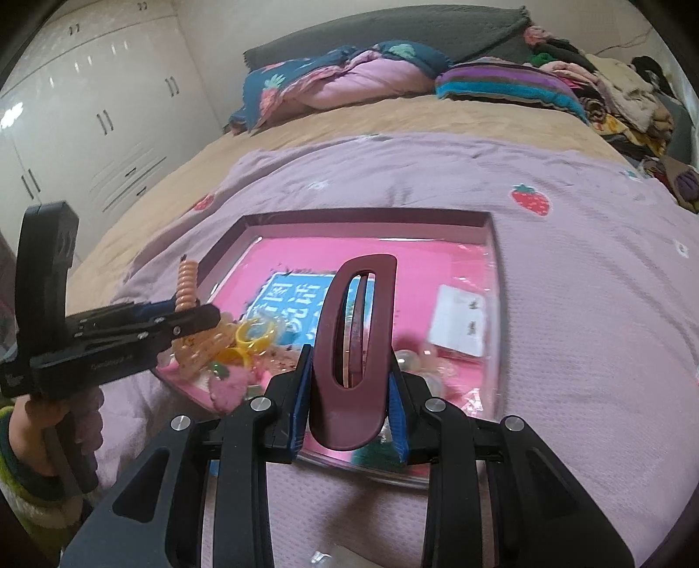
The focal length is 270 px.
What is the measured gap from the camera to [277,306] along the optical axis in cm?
25.1

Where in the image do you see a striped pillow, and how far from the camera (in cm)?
[502,83], 63.9 cm

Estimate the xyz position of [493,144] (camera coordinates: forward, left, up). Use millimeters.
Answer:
(402, -279, 271)

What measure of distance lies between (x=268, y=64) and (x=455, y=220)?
7.357ft

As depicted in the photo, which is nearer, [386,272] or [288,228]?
[386,272]

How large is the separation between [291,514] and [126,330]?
15.3 cm

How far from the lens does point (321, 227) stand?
30.5 cm

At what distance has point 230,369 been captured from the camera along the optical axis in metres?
0.167

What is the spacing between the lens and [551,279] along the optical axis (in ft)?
0.628

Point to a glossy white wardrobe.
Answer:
(87,109)

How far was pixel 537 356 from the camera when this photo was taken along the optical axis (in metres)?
0.155

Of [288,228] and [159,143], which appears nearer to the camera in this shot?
[288,228]

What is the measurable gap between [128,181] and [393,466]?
247.5 cm

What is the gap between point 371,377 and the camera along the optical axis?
0.097 m

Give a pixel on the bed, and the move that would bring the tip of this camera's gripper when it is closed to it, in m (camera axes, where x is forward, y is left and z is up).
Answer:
(393,114), offset (0.575, -0.143, 0.577)

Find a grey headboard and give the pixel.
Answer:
[393,30]

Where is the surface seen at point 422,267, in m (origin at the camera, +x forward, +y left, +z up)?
(0.244, -0.071, 0.019)

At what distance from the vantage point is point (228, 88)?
188.2cm

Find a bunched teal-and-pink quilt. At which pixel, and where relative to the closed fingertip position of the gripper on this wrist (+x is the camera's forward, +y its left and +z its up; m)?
(339, 70), offset (0.777, 0.037, 1.000)

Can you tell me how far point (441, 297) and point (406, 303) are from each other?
0.031 metres

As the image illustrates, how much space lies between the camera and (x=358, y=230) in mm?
289

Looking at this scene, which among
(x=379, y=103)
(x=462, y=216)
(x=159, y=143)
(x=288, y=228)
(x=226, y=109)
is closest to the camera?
(x=462, y=216)
